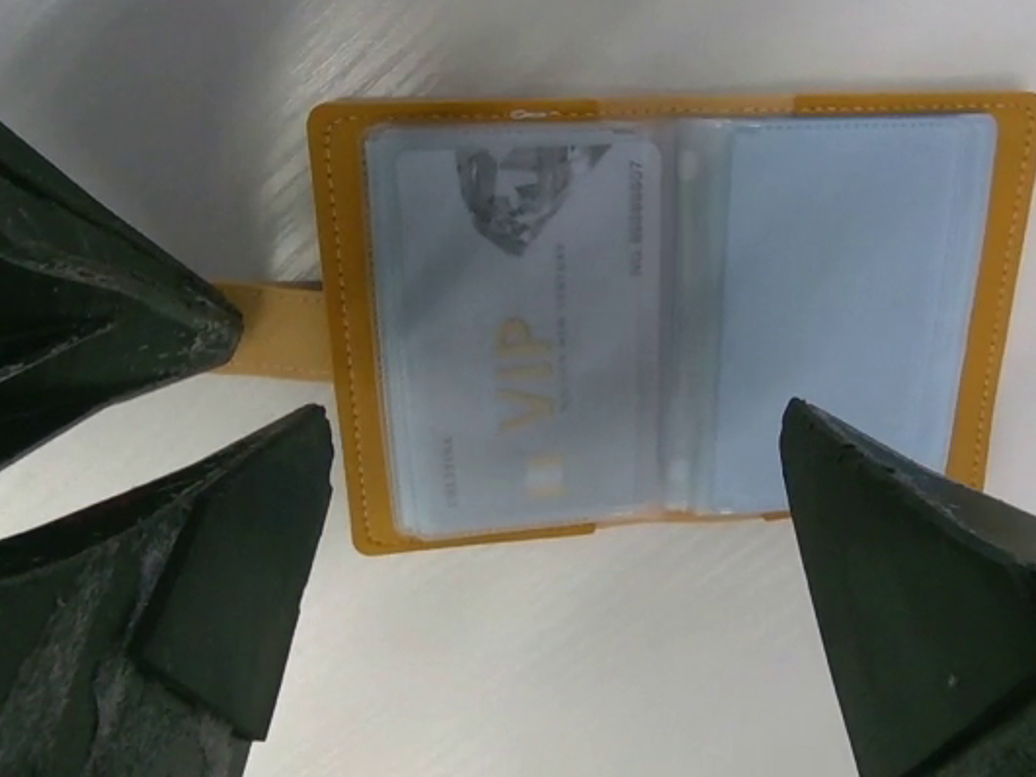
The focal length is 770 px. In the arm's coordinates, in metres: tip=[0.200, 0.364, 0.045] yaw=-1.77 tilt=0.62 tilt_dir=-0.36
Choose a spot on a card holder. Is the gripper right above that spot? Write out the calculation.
Card holder: pixel (769, 250)
Spot straight below the gripper: (547, 377)
Error right in the picture: about 0.051 m
Error up in the picture: about 0.028 m
Picture right, in the arm's axes = (cos(yaw), sin(yaw)) = (cos(-1.77), sin(-1.77)) = (-0.198, -0.980)
Picture up, in the arm's axes = (-sin(yaw), cos(yaw)) = (0.980, -0.198)
Move = error right * picture right + error up * picture up = 0.051 * (-0.198, -0.980) + 0.028 * (0.980, -0.198) = (0.017, -0.056) m
New position = tip + move = (0.200, 0.364) + (0.017, -0.056) = (0.217, 0.308) m
Distance to move = sqrt(0.017^2 + (-0.056)^2) = 0.059 m
Lined up (within 0.02 m)? 0.059 >= 0.02, so no
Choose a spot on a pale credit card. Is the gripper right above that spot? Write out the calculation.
Pale credit card: pixel (519, 235)
Spot straight below the gripper: (547, 377)
Error right in the picture: about -0.007 m
Error up in the picture: about 0.032 m
Picture right, in the arm's axes = (cos(yaw), sin(yaw)) = (cos(-1.77), sin(-1.77)) = (-0.198, -0.980)
Picture up, in the arm's axes = (-sin(yaw), cos(yaw)) = (0.980, -0.198)
Move = error right * picture right + error up * picture up = -0.007 * (-0.198, -0.980) + 0.032 * (0.980, -0.198) = (0.033, 0.001) m
New position = tip + move = (0.200, 0.364) + (0.033, 0.001) = (0.233, 0.365) m
Distance to move = sqrt(0.033^2 + 0.001^2) = 0.033 m
Lined up (within 0.02 m)? 0.033 >= 0.02, so no
